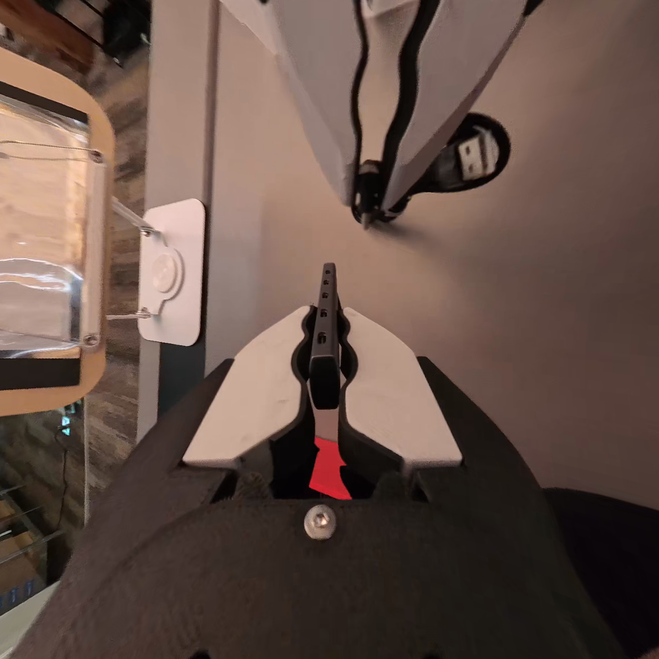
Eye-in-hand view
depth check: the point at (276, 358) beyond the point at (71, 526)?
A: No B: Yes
A
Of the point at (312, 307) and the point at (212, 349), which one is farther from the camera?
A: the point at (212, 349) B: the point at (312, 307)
A
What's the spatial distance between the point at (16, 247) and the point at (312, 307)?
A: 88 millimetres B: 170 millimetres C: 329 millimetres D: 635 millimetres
C
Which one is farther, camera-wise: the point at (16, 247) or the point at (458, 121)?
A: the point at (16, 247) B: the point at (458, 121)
A
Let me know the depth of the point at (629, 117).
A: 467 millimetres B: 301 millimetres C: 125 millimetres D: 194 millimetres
D
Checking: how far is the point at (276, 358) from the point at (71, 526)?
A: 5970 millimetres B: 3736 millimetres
B
